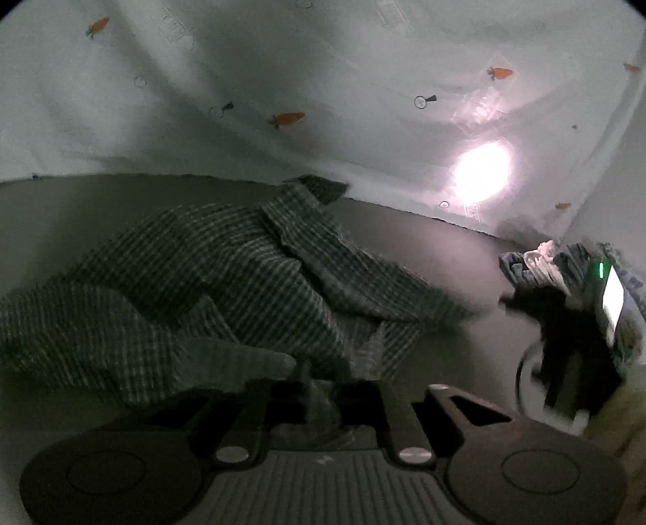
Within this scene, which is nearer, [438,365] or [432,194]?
[438,365]

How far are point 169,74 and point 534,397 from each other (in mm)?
789

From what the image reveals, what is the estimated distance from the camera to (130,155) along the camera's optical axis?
0.458 m

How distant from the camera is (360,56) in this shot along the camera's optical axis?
15.84 inches

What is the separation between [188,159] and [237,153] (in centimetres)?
9.2

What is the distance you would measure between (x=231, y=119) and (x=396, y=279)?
14.57 inches

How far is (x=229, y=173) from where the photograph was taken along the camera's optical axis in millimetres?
532

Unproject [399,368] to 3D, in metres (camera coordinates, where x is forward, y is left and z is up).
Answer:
(0.351, -0.094, -0.128)

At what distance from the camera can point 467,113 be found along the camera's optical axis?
0.476 meters

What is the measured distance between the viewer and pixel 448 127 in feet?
1.627

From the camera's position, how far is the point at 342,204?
0.582 meters

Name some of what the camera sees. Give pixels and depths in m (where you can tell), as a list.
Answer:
- grey table (448,256): 0.584 m
- dark green checked garment (208,289)

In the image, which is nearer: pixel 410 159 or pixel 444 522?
pixel 444 522

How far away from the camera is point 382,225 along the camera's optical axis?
571 millimetres

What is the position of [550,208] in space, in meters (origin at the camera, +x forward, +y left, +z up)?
(0.644, -0.603, 0.151)

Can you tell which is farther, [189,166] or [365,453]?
[189,166]

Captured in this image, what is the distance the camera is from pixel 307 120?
48.0cm

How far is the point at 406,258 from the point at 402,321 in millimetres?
162
